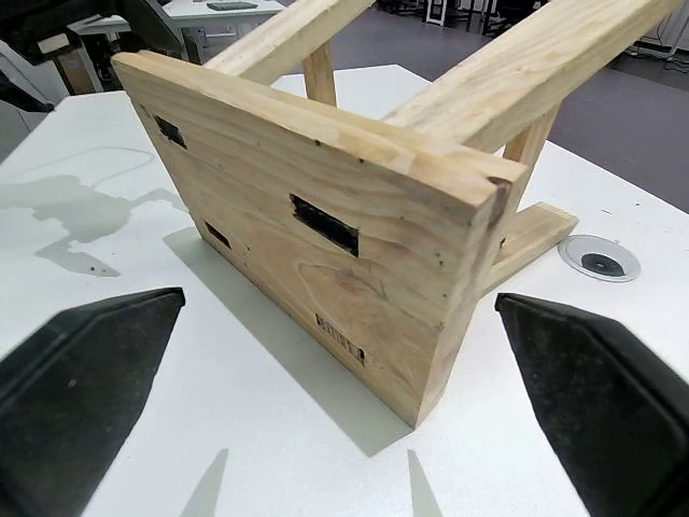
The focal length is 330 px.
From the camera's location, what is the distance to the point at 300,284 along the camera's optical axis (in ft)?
0.601

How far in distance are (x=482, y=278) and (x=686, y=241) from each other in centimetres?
30.6

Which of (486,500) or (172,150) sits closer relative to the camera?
(486,500)

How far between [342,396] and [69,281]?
23.2 centimetres

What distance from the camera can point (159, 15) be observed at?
209mm

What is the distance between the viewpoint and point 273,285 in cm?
21.8

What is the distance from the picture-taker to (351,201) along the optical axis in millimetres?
108

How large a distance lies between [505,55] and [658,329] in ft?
0.680

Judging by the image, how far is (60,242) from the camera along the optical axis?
290 millimetres

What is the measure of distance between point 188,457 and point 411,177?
0.550 feet

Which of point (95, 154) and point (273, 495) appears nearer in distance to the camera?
point (273, 495)

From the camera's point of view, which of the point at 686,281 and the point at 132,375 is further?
the point at 686,281

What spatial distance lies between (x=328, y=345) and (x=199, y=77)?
15.6 centimetres

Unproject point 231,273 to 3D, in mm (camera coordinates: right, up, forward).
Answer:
(-88, 3, 260)

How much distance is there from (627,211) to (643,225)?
0.024 metres

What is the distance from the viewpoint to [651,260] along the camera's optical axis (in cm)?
26.8

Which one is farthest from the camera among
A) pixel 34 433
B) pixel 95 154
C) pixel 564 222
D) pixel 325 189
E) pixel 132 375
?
pixel 95 154

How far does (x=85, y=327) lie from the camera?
0.063 m

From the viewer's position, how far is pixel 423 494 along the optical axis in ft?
0.497

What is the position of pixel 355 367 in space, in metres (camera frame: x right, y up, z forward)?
(0.008, -0.053, 0.189)

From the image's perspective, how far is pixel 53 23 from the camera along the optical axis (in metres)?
0.198

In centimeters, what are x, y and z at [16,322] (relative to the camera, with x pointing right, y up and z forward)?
(-22.6, -3.2, 22.4)

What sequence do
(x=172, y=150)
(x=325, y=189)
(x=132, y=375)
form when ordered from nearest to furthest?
(x=132, y=375)
(x=325, y=189)
(x=172, y=150)
